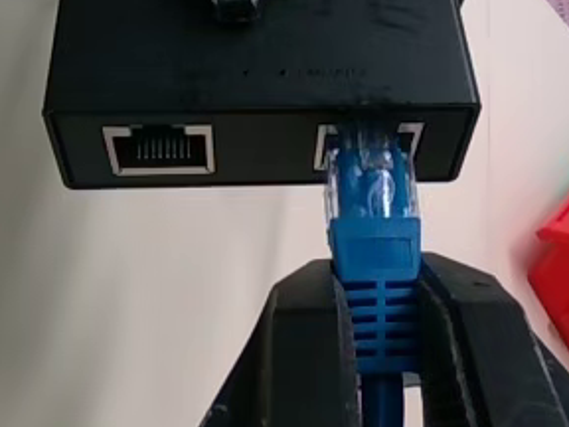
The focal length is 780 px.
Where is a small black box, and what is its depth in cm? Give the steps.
Position in the image: (168, 93)
Endpoints: (56, 35), (463, 35)
Size in pixels = 463 - 56 = 407 px
Real size ≈ 6.0 cm
Depth = focal length · real size / size in pixels = 780 · 6.0 / 407 = 11.5 cm
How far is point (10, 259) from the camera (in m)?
0.224
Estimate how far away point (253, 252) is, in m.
0.295
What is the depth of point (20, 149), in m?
0.242
